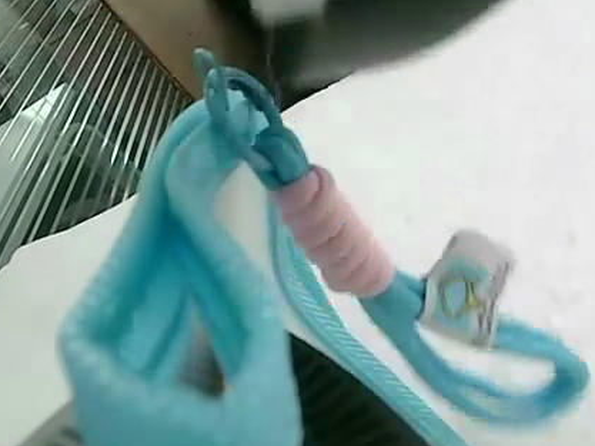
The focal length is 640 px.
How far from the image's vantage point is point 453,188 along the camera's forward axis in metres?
0.31

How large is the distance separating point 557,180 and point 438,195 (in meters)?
0.05

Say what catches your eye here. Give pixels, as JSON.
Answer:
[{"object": "looped cord", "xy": [502, 378]}]

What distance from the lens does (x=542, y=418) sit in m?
0.23

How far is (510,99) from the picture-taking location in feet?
1.07

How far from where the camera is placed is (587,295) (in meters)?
0.25

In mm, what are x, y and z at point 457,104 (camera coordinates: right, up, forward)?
(84, 63, 343)

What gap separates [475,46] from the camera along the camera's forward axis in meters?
0.36

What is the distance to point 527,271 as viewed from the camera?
26.8 cm

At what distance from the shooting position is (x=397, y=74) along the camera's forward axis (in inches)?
15.09

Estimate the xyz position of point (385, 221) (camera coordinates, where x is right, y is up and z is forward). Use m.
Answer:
(0.044, 0.001, 0.323)

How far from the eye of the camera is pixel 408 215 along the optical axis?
0.32 metres
